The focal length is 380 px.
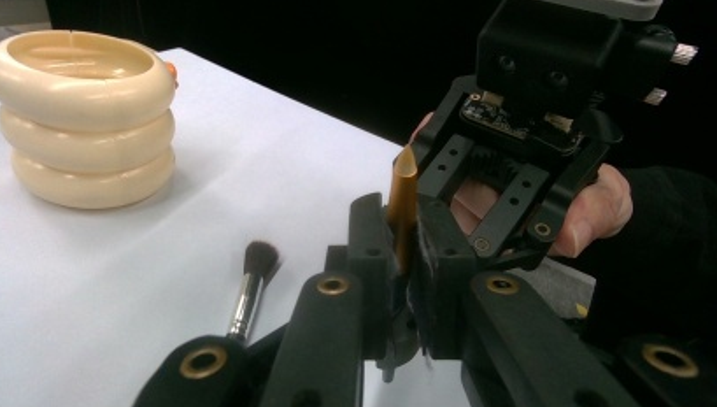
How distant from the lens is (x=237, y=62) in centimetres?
103.6

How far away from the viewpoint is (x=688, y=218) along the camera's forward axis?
0.793 feet

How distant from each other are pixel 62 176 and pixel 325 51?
2.509ft

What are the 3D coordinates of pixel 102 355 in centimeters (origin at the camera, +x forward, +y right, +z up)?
(20.4, -13.8, -8.2)

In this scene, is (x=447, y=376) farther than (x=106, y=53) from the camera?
No

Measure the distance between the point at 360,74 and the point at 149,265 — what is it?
2.517 feet

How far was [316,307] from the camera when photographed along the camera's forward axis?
0.214 feet

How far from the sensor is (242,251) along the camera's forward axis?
0.29 meters

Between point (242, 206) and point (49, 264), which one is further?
point (242, 206)

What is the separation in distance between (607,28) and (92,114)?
0.26 m

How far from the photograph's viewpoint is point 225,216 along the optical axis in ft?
1.02

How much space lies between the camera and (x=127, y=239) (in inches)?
10.45

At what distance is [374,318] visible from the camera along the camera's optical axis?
0.254ft

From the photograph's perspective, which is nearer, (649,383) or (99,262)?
(649,383)

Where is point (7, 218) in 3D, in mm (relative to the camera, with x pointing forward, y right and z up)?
(252, -233, -10)

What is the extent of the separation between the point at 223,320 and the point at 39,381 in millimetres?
90

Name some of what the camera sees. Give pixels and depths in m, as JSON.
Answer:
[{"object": "metal ferrule", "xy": [248, 285], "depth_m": 0.252}]

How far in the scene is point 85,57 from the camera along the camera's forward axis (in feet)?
0.91
